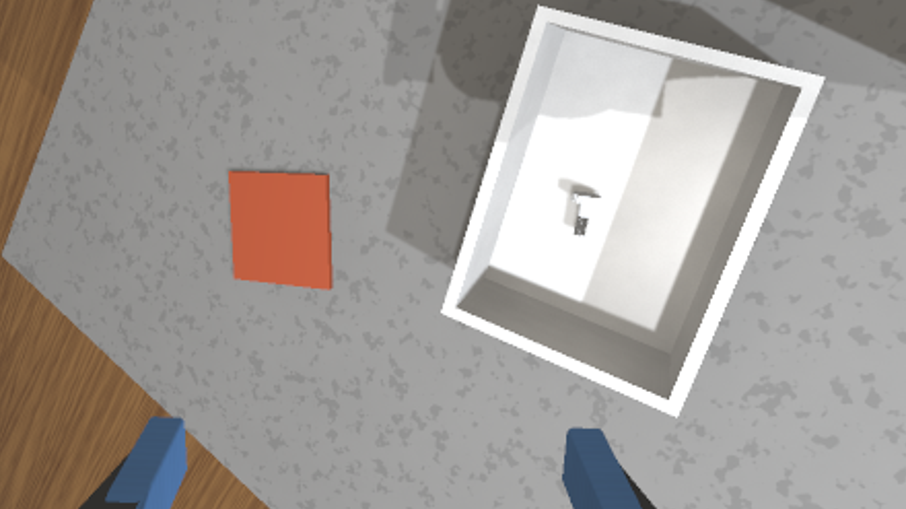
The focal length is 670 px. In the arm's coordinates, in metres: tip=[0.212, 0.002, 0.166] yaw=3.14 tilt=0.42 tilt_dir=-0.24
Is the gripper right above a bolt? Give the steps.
Bolt: at (583, 209)
Spot straight below the gripper: (565, 218)
Offset right in the image ≈ 0.010 m
Offset up in the image ≈ 0.008 m
Image right, in the arm's axes = (cos(yaw), sin(yaw)) = (cos(3.14), sin(3.14)) = (-1.000, 0.002)
Image up, in the arm's axes = (-sin(yaw), cos(yaw)) = (-0.002, -1.000)
Move = offset right × image right + offset up × image up = 0.010 × (-1.000, 0.002) + 0.008 × (-0.002, -1.000) = (-0.010, -0.008) m
Target = tip + move = (0.212, 0.002) + (-0.010, -0.008) = (0.202, -0.006) m
Distance to move = √((-0.010)² + (-0.008)²) = 0.013 m
Lined up (within 0.02 m)? 0.013 < 0.02, so yes
